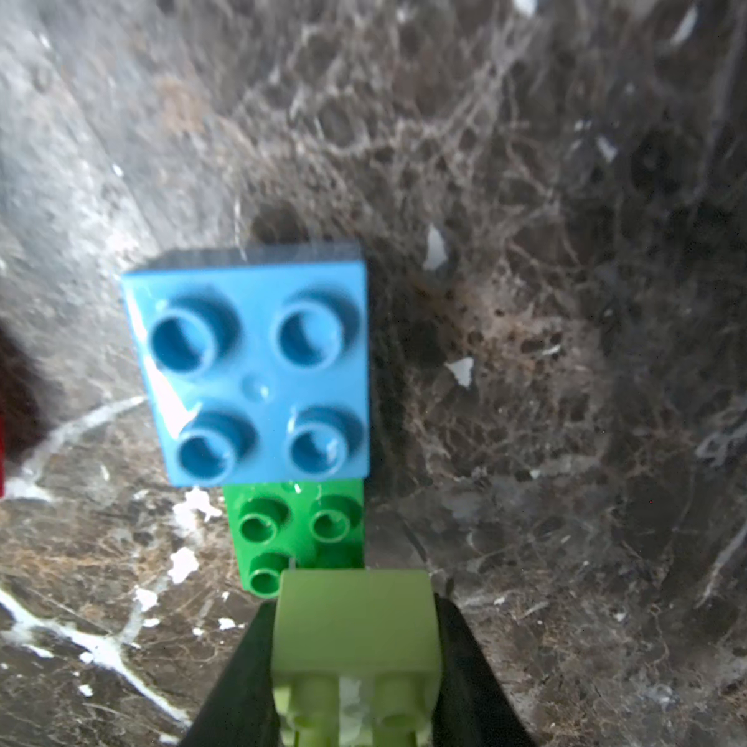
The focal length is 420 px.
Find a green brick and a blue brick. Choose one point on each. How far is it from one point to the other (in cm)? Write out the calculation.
Green brick: at (357, 644), depth ≈ 7.7 cm
Blue brick: at (253, 330), depth ≈ 5.6 cm
Offset across the image ≈ 5.3 cm
Depth offset = 7.7 - 5.6 = 2.1 cm
Straight-line distance = √(offset across the image² + depth offset²) = √(5.3² + 2.1²) = 5.7 cm
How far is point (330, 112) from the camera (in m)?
0.079
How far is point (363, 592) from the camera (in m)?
0.085
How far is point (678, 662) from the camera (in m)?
0.159
